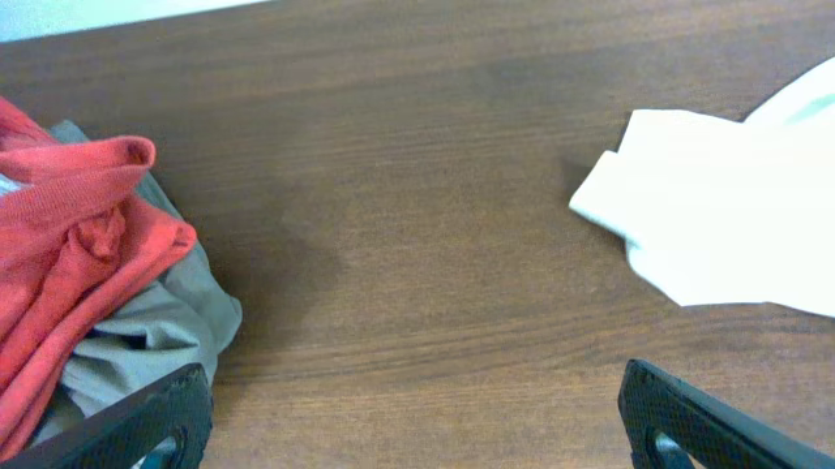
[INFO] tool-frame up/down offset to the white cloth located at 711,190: Down 3 cm.
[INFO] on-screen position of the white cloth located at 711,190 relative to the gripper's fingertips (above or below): Above.
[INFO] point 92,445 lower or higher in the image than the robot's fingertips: Lower.
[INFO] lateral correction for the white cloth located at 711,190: Right.
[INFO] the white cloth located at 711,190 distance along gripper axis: 22 cm.
